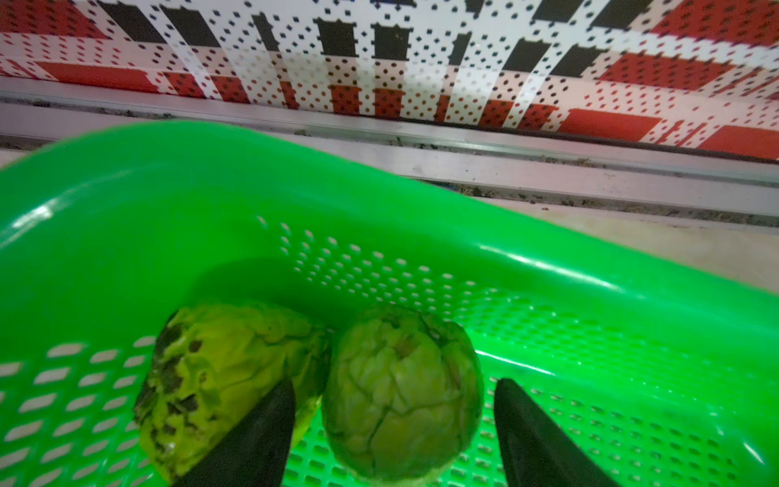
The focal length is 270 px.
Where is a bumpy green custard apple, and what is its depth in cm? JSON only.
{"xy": [404, 393], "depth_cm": 8.6}
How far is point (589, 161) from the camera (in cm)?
20.8
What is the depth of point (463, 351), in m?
0.100
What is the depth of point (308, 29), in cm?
14.9
